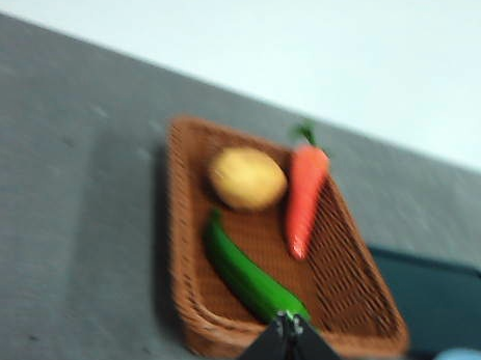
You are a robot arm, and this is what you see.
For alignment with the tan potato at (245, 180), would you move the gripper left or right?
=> left
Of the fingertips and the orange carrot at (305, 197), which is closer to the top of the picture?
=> the orange carrot at (305, 197)
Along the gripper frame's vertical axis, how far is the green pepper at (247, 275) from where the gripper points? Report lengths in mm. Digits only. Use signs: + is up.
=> -96
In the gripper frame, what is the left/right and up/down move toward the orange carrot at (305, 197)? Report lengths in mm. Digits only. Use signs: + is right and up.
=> 18, -67
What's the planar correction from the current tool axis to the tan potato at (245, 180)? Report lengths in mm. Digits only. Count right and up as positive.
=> -43, -39
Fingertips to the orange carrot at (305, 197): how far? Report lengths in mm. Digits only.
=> 377
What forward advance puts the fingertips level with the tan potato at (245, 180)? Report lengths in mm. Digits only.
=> 336
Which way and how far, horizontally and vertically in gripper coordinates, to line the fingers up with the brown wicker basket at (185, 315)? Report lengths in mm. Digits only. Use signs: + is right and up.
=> -66, -81
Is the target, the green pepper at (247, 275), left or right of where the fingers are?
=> left
